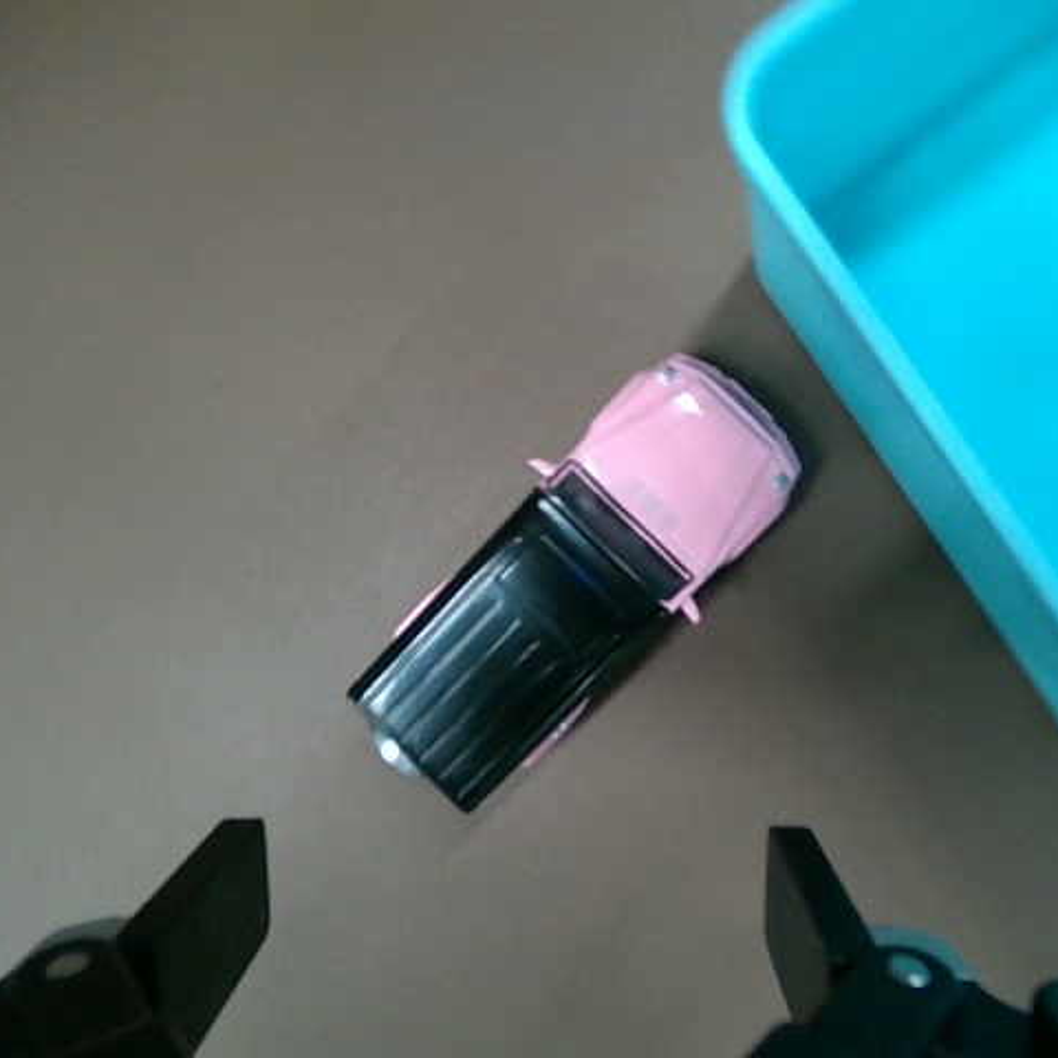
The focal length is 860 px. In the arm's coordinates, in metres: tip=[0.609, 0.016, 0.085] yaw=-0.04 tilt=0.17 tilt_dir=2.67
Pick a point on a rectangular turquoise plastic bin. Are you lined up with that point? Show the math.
Rectangular turquoise plastic bin: at (1019, 199)
Going straight down, the gripper lands at: (587, 722)
Gap right in the picture ≈ 0.117 m
Gap up in the picture ≈ 0.143 m
Picture right, in the arm's axes = (cos(yaw), sin(yaw)) = (cos(-0.04), sin(-0.04)) = (0.999, -0.040)
Picture up, in the arm's axes = (-sin(yaw), cos(yaw)) = (0.040, 0.999)
Move = gap right · picture right + gap up · picture up = 0.117 · (0.999, -0.040) + 0.143 · (0.040, 0.999) = (0.123, 0.138) m
Target = tip + move = (0.609, 0.016) + (0.123, 0.138) = (0.732, 0.154) m
Distance to move = √(0.123² + 0.138²) = 0.185 m
Lined up (within 0.02 m)? 0.185 ≥ 0.02, so no
